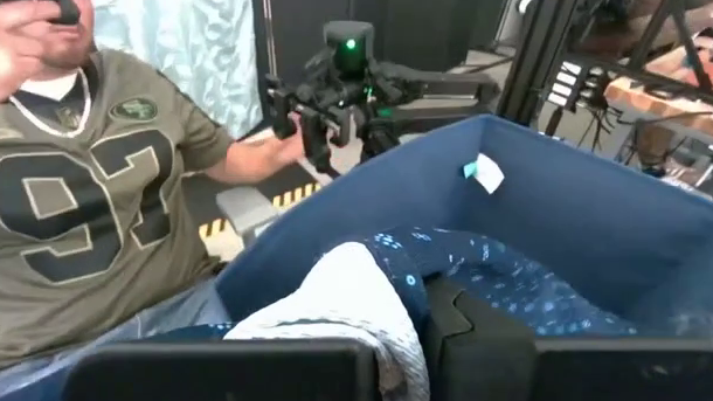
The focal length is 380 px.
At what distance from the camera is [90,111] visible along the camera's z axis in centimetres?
60.8

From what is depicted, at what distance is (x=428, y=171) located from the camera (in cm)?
44.3

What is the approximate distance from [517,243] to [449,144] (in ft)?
0.520

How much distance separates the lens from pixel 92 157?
0.599 metres

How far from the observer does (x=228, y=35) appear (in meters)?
1.761

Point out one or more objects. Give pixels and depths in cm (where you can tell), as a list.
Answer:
- person [89, 165]: 59.3 cm
- pale cloth [347, 287]: 7.7 cm
- navy shirt [497, 276]

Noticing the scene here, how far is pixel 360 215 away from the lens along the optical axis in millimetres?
387

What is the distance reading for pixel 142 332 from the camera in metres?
0.614

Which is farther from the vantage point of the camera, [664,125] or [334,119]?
[664,125]

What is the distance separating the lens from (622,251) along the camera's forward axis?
401mm

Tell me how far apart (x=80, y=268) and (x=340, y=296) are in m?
0.688

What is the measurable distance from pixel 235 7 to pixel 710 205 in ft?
6.076

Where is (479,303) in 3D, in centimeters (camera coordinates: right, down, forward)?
(2.3, 1.9, 7.0)

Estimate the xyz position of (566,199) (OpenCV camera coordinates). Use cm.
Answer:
(23.2, -0.1, 42.0)

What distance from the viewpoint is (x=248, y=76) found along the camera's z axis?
76.04 inches

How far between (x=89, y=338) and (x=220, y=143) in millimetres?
414

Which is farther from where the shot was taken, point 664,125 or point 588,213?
point 664,125

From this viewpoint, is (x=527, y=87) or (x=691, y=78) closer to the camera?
(x=527, y=87)
